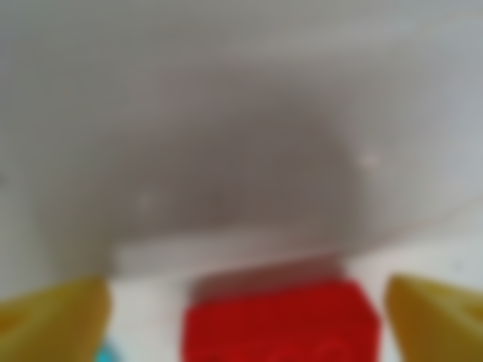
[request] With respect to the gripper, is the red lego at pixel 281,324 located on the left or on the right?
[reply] right
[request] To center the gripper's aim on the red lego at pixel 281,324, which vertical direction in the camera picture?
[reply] down
